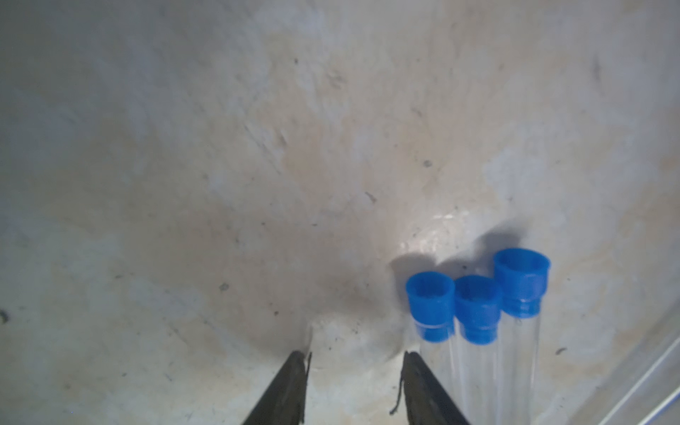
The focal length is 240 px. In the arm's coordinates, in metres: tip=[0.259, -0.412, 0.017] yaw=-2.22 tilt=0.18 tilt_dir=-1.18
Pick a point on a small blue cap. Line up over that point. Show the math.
Small blue cap: pixel (430, 287)
Going straight down, the gripper lands at: (348, 359)
Offset right in the picture ≈ 0.027 m
Offset up in the picture ≈ 0.036 m
Picture right, in the arm's axes = (cos(yaw), sin(yaw)) = (cos(-2.22), sin(-2.22)) = (-0.605, -0.797)
Picture up, in the arm's axes = (-sin(yaw), cos(yaw)) = (0.797, -0.605)
Move = offset right * picture right + offset up * picture up = 0.027 * (-0.605, -0.797) + 0.036 * (0.797, -0.605) = (0.012, -0.043) m
Target = tip + move = (0.259, -0.412) + (0.012, -0.043) = (0.271, -0.455) m
Distance to move = sqrt(0.012^2 + (-0.043)^2) = 0.045 m
Lined up before the move (within 0.02 m)? 0.045 >= 0.02, so no
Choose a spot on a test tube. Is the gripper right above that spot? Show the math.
Test tube: pixel (478, 289)
Going straight down, the gripper lands at: (348, 359)
Offset right in the picture ≈ 0.043 m
Offset up in the picture ≈ 0.034 m
Picture right, in the arm's axes = (cos(yaw), sin(yaw)) = (cos(-2.22), sin(-2.22)) = (-0.605, -0.797)
Picture up, in the arm's axes = (-sin(yaw), cos(yaw)) = (0.797, -0.605)
Move = offset right * picture right + offset up * picture up = 0.043 * (-0.605, -0.797) + 0.034 * (0.797, -0.605) = (0.001, -0.055) m
Target = tip + move = (0.259, -0.412) + (0.001, -0.055) = (0.260, -0.467) m
Distance to move = sqrt(0.001^2 + (-0.055)^2) = 0.055 m
Lined up (within 0.02 m)? 0.055 >= 0.02, so no
